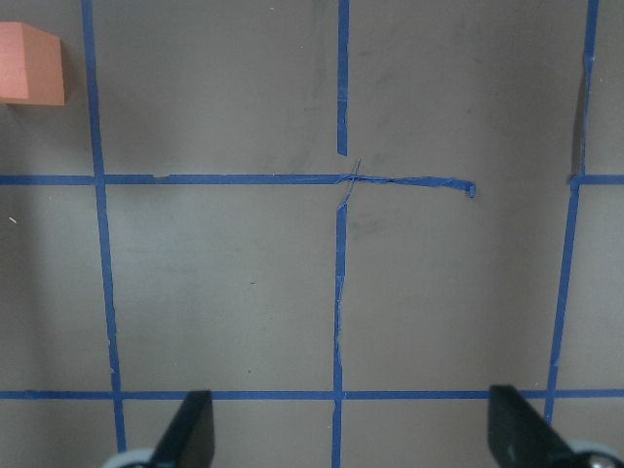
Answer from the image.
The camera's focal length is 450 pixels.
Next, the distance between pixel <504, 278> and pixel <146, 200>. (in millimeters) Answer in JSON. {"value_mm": 382}
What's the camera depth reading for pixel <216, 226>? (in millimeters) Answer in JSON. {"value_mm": 469}
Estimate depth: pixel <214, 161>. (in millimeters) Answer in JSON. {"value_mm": 455}
